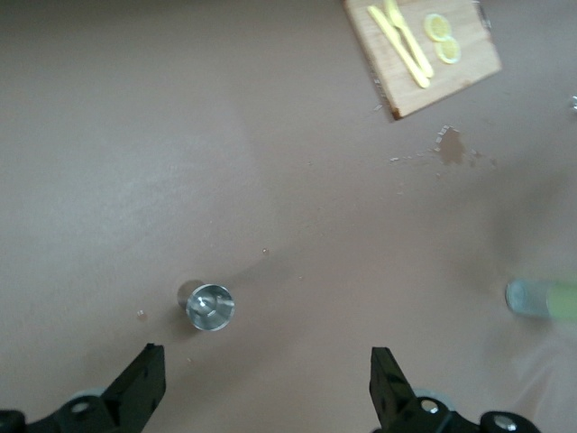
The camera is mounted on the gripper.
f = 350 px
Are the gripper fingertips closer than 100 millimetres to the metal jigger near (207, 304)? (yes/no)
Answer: No.
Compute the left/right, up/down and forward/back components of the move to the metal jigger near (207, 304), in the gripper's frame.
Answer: 77 millimetres to the left, 42 millimetres down, 195 millimetres forward.
